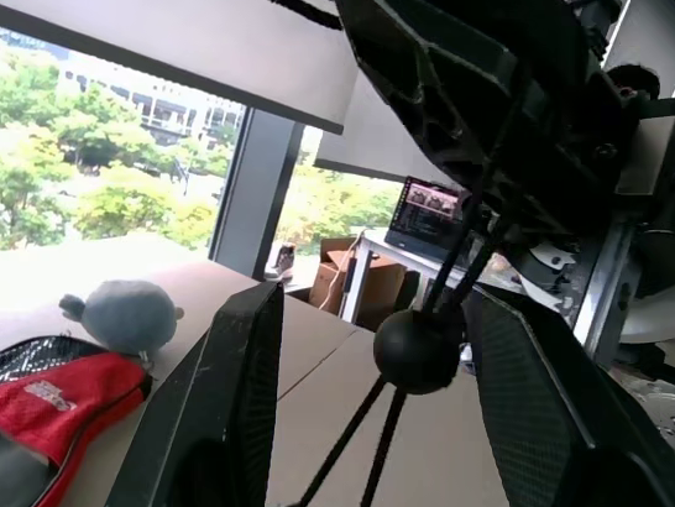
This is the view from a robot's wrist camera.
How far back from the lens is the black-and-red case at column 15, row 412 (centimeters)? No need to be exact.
It's 29 centimeters away.
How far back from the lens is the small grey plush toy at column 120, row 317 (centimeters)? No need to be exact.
It's 41 centimeters away.
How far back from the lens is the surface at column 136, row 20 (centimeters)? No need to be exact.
It's 76 centimeters away.
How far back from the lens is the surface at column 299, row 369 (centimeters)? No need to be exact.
It's 48 centimeters away.
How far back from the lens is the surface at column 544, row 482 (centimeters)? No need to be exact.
It's 6 centimeters away.
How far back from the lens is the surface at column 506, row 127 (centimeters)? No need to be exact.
It's 9 centimeters away.
